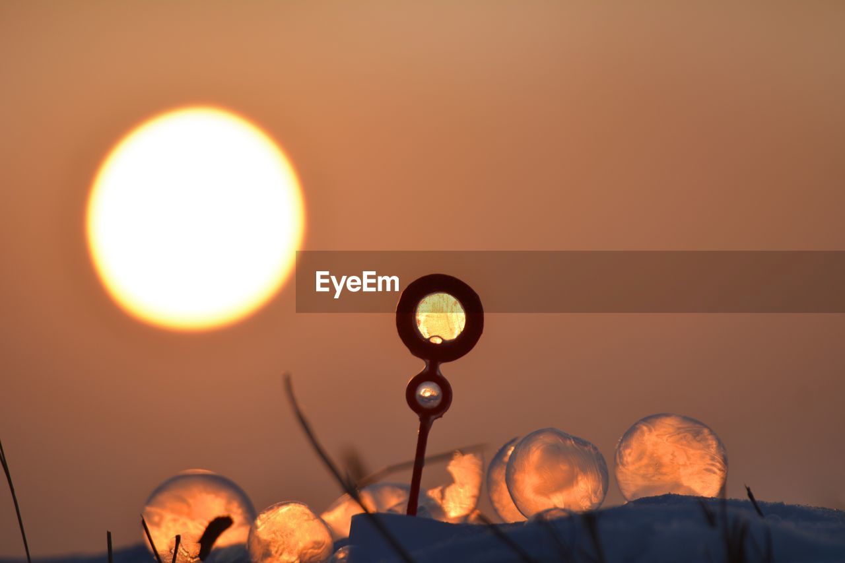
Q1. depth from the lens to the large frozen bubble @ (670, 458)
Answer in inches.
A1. 13.1 in

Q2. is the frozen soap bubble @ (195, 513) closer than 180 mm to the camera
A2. nope

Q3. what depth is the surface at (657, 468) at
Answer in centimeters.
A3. 33.3 cm

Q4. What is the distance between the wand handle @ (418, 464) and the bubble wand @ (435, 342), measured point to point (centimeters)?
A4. 3.8 cm

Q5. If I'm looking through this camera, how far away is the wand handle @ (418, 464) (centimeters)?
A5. 31.0 cm

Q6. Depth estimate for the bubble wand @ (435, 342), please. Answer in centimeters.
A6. 33.1 cm

